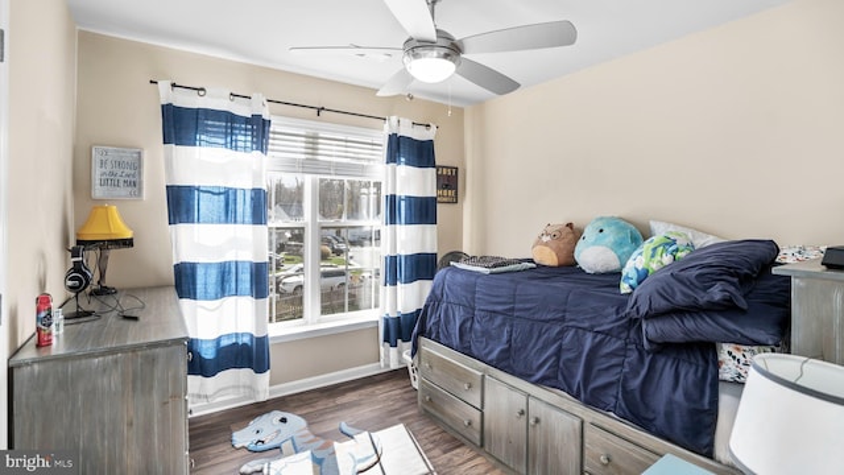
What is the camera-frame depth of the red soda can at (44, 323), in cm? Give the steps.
Opposite edges: (43, 292), (44, 347)
True size across the view: about 19.6 cm
Size in pixels = sqrt((44 - 43)^2 + (347 - 292)^2) = 55 px
Focal length: about 400 px
Distance from the camera = focal length * true size / size in pixels = 400 * 19.6 / 55 = 142.5 cm
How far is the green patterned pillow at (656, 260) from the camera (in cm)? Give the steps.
Opposite edges: (619, 288), (690, 239)
True size across the view: about 40.3 cm
Size in pixels = sqrt((690 - 619)^2 + (288 - 239)^2) = 86 px
Distance from the camera = focal length * true size / size in pixels = 400 * 40.3 / 86 = 187.4 cm
